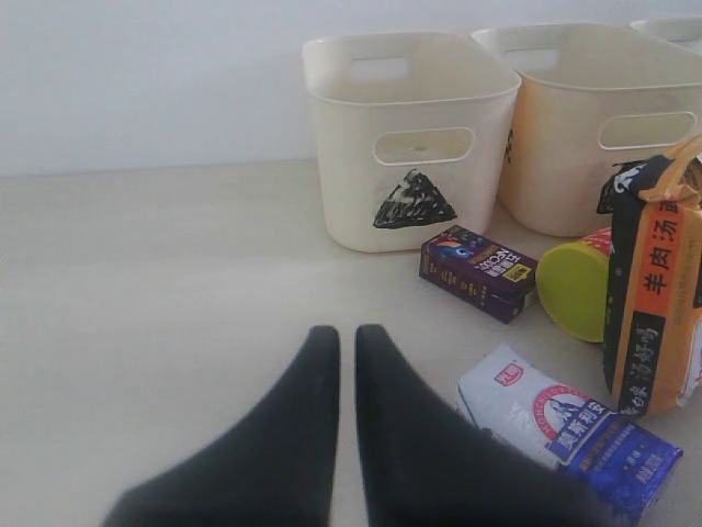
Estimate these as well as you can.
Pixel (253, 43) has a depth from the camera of 60.2 cm.
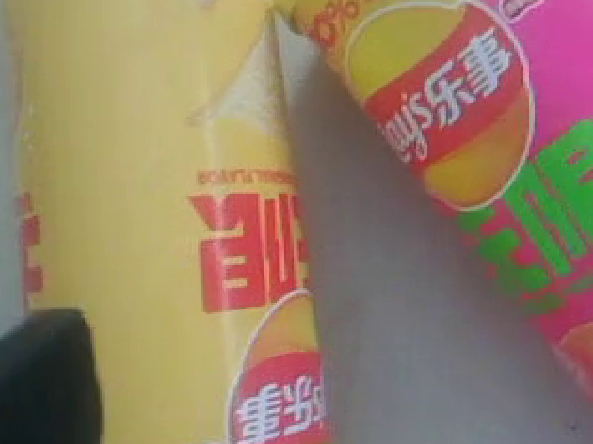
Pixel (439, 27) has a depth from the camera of 18.1 cm.
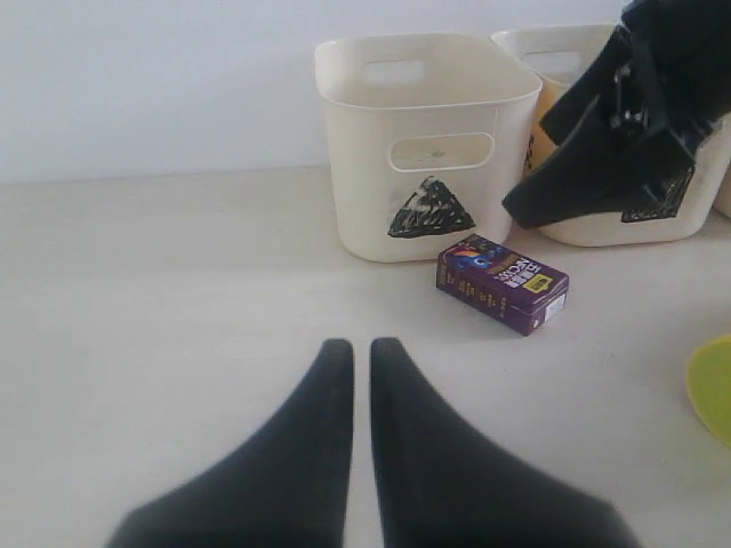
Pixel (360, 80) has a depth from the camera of 62.3 cm.
